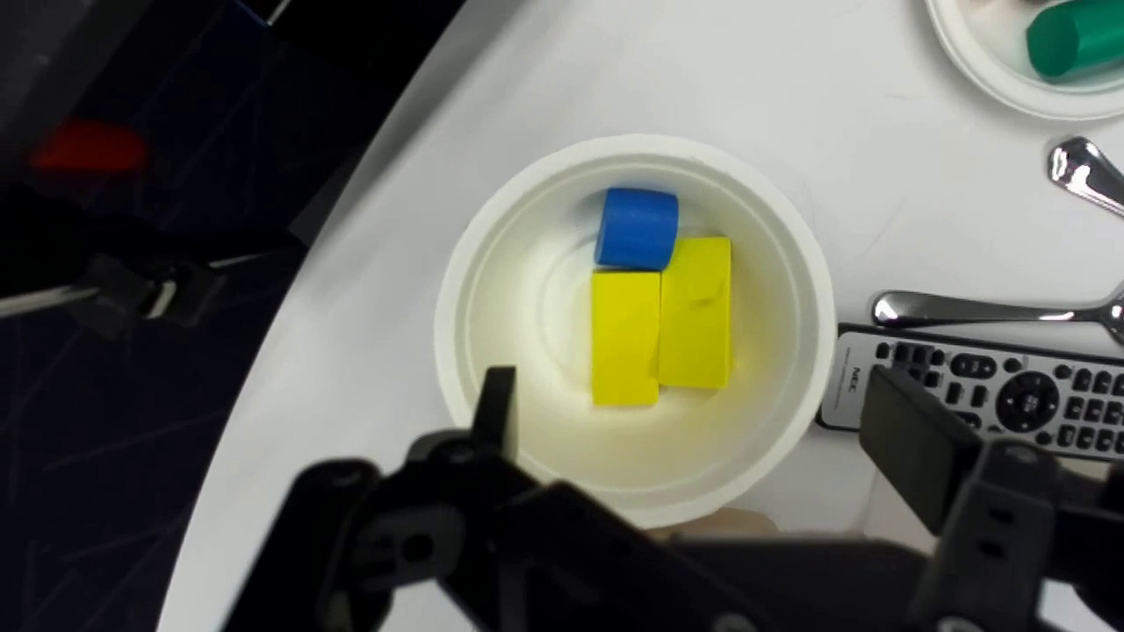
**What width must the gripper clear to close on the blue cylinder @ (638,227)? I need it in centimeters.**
3.1 centimeters.

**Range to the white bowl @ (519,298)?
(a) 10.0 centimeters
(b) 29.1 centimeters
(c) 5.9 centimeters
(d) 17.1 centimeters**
b

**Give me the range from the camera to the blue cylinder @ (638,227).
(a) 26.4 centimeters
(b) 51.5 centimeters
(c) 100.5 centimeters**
a

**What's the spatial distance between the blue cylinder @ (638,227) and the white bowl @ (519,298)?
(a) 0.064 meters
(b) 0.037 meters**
a

